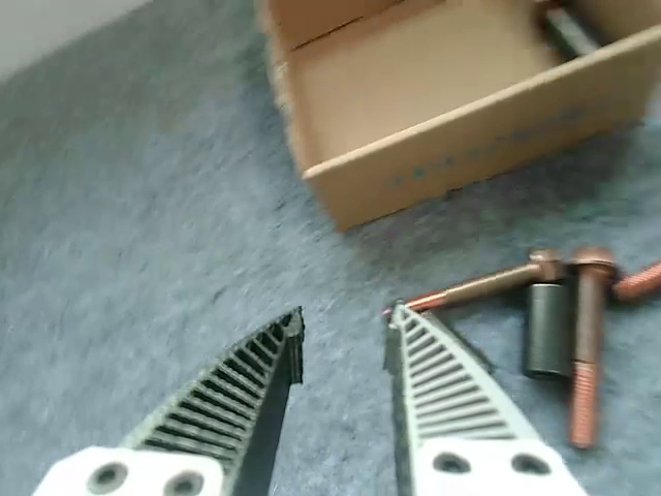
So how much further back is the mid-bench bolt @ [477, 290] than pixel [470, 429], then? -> about 11.2 cm
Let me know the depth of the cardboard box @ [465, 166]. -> about 21.0 cm
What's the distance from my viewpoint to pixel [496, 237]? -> about 21.1 cm
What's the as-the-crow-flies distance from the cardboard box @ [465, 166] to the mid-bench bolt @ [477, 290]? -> about 5.6 cm
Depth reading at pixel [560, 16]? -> about 23.3 cm
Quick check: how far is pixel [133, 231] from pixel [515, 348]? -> about 22.7 cm
